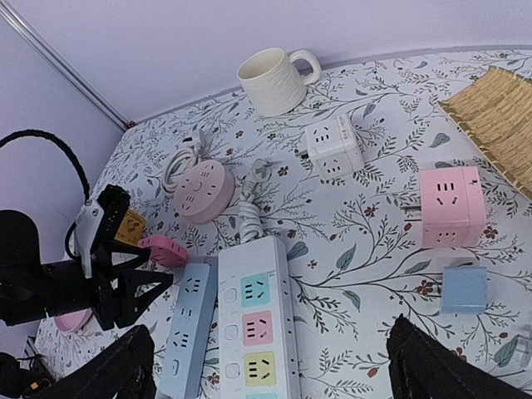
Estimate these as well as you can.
Operator: Which is smaller in real life, the pink round socket block @ column 205, row 189 or the white adapter @ column 333, row 150?
A: the pink round socket block
B: the white adapter
Robot: B
Operator: Is the pink round socket block @ column 205, row 189 closer to the camera than the white power strip @ column 255, row 313? Pick closer if so, farther if not.
A: farther
B: closer
Robot: A
Operator: To end up at the white adapter @ column 333, row 150, should the pink round socket block @ column 205, row 189 be nudged left or right?
A: right
B: left
Robot: A
Operator: Picture-wise, does getting the grey-blue power strip @ column 196, row 297 to the white adapter @ column 333, row 150 require moving it down or up?
A: up
B: down
Robot: A
